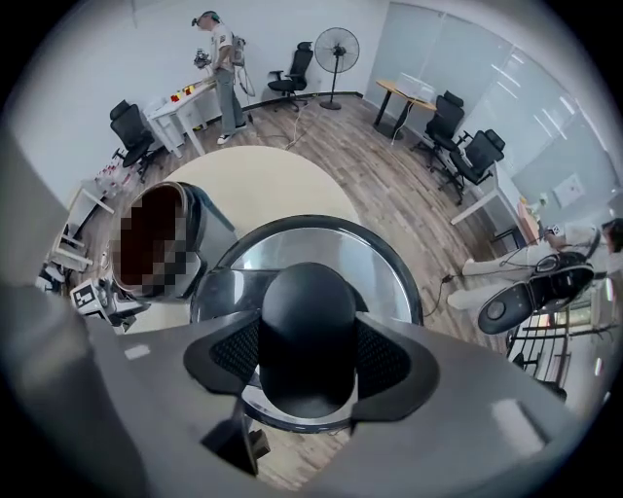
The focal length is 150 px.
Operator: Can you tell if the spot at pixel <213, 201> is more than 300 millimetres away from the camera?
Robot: Yep.
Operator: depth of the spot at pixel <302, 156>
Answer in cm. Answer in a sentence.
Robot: The range from the camera to the spot at pixel <302, 156> is 159.5 centimetres.
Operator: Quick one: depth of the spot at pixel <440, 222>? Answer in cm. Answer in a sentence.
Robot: The depth of the spot at pixel <440, 222> is 143.3 centimetres.
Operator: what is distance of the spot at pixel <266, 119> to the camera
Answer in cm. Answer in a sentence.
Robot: The camera sees the spot at pixel <266, 119> at a depth of 192.0 centimetres.
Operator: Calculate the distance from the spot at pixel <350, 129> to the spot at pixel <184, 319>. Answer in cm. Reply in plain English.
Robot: Straight-line distance, the spot at pixel <350, 129> to the spot at pixel <184, 319>: 276.0 centimetres.
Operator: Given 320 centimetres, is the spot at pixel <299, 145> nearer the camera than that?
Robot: Yep.
